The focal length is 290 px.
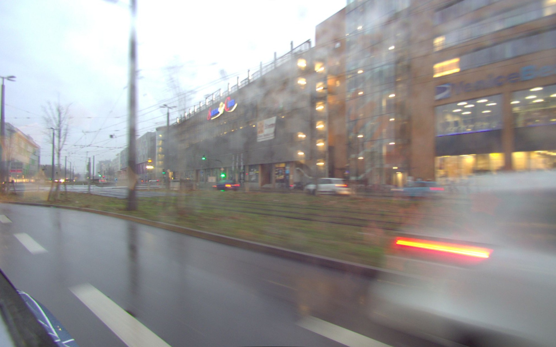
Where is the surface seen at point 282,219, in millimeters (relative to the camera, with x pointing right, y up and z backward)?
(328, -1702, -10799)

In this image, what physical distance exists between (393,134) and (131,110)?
35720 millimetres

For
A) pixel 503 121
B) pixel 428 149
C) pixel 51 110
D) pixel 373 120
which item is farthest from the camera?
pixel 373 120

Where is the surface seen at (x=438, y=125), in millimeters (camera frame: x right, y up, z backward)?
(20141, 5553, -35208)

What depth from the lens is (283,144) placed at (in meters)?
52.2

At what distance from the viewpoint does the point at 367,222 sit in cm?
1056

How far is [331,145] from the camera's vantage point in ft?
164

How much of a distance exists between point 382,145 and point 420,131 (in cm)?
484

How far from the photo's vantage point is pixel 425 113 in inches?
1427

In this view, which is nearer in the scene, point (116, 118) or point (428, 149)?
point (116, 118)

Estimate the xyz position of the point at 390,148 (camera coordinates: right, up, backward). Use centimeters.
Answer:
(1467, 295, -3633)

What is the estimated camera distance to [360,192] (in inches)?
898

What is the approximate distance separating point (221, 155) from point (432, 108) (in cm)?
5311

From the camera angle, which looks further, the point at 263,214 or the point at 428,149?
the point at 428,149

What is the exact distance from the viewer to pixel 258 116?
211ft

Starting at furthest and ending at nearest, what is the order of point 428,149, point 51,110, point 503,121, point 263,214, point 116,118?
point 428,149, point 503,121, point 116,118, point 51,110, point 263,214

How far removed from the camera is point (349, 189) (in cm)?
2200

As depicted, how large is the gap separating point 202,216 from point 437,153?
110 ft

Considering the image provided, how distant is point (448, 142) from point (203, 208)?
102ft

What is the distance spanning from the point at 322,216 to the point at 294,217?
4.89 feet

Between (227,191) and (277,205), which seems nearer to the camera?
(277,205)

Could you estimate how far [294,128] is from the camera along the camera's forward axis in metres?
49.0

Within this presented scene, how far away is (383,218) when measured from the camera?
11.9 meters
